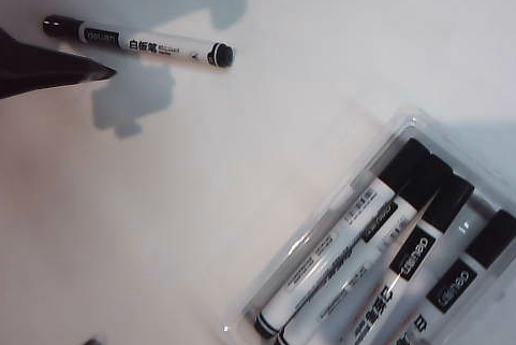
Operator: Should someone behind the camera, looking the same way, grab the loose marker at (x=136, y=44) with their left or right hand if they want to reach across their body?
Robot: right
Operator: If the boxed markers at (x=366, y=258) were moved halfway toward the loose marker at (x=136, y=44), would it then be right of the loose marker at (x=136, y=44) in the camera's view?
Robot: yes
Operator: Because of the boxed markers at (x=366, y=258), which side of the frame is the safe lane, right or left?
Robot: left
